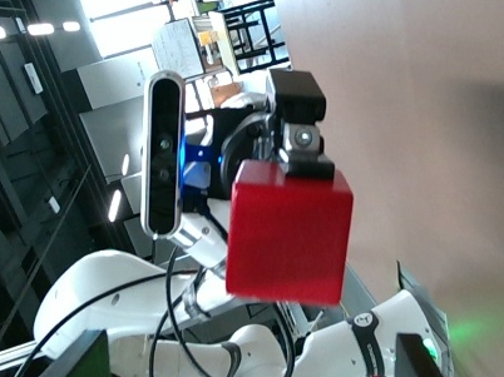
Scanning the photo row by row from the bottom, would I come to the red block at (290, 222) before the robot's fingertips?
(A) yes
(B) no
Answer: (B) no
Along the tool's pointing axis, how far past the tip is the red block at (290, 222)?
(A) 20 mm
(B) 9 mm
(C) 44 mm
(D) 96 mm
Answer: (D) 96 mm
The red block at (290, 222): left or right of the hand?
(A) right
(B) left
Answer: (A) right
